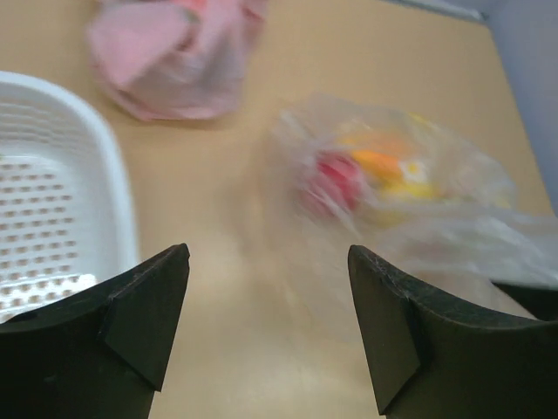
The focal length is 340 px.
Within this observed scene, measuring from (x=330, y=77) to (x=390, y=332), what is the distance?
1.501 feet

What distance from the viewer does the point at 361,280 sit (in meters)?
0.129

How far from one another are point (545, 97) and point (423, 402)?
0.797 m

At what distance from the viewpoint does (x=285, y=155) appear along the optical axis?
423 millimetres

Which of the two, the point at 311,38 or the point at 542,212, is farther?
the point at 542,212

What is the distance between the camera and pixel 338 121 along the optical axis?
47.0cm

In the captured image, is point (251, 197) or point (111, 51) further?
point (251, 197)

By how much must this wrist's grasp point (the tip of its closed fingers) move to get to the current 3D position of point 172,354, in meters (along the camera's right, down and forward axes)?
(-0.090, 0.116, 0.162)

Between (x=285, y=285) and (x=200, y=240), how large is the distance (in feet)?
0.347

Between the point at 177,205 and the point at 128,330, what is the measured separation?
0.270 meters

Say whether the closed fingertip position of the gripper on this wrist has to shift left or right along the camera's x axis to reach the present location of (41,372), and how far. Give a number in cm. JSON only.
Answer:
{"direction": "left", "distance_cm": 3.6}

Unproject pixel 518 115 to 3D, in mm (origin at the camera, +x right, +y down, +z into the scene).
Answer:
(494, -194, 678)

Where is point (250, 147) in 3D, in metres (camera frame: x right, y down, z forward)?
(-0.030, -0.075, 0.406)

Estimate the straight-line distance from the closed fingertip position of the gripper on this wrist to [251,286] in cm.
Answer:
22.2

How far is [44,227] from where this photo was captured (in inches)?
11.61

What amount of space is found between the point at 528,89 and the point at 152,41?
0.737 meters

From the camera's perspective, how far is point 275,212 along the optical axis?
39.7 cm

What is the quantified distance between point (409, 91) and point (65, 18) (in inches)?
18.95

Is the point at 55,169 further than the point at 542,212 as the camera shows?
No

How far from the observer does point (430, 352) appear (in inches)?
2.74

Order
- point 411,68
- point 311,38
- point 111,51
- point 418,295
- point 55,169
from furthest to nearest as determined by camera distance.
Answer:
1. point 411,68
2. point 311,38
3. point 55,169
4. point 111,51
5. point 418,295

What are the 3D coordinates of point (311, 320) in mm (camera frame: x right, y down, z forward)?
(40, 122, 378)

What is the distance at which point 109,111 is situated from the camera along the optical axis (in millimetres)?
350

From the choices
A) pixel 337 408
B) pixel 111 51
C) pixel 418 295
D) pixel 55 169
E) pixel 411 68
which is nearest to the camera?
pixel 418 295

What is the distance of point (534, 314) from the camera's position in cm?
34.4

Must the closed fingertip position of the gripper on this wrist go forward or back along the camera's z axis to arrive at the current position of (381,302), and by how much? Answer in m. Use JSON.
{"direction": "back", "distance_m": 0.046}

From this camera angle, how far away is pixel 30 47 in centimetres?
33.4
